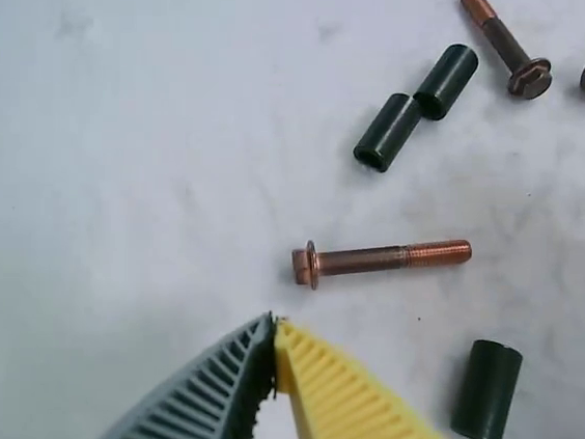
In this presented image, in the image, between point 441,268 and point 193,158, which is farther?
point 193,158

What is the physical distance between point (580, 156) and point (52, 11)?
0.964ft

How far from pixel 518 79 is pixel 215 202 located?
149 millimetres

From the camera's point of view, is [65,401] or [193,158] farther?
[193,158]

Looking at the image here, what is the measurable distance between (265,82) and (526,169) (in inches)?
5.20

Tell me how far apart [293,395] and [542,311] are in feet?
0.420

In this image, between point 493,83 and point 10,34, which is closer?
point 493,83

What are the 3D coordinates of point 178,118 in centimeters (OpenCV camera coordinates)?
(-5.7, -5.1, 24.0)

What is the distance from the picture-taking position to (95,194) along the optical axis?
8.95 inches

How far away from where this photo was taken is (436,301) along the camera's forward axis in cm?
18.8

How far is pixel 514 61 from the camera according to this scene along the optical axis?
0.220 meters

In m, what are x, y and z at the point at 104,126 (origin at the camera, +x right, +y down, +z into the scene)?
(-0.096, -0.047, 0.243)

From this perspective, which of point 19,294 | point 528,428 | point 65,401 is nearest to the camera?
point 528,428

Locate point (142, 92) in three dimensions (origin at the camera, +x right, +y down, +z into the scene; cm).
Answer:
(-7.8, -6.6, 24.9)

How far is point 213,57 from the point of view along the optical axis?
0.253m

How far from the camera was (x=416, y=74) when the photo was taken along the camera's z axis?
0.234 m

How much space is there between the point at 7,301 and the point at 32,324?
1.7 centimetres

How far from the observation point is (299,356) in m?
0.105

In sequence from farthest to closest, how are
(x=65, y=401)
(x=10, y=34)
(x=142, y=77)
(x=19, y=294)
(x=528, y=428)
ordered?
(x=10, y=34) → (x=142, y=77) → (x=19, y=294) → (x=65, y=401) → (x=528, y=428)

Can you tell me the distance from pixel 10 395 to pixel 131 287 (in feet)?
0.207

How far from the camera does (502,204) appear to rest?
0.202m

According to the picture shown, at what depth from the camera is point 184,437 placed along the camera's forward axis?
80 millimetres

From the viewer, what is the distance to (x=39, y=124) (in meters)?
0.248
